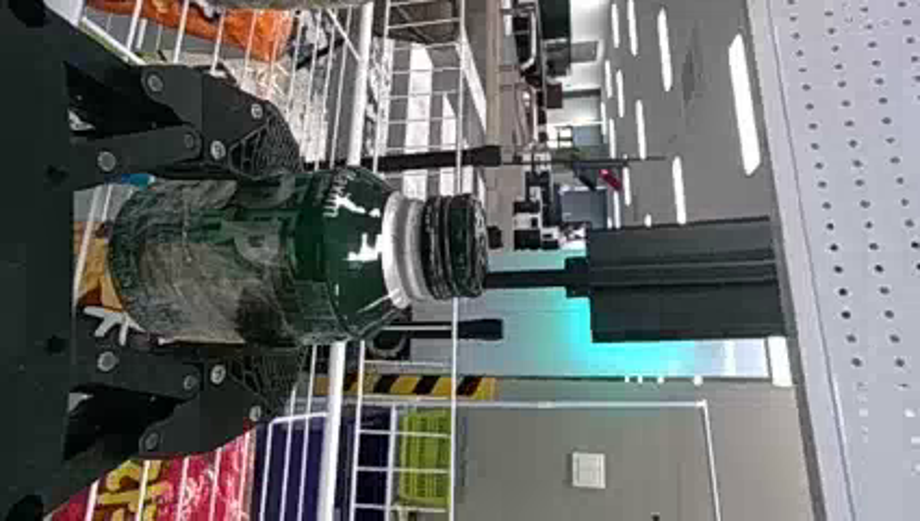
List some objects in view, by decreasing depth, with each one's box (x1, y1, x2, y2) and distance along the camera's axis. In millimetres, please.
- white light switch: [573, 452, 605, 488], 1832 mm
- white perforated metal panel: [749, 0, 920, 521], 360 mm

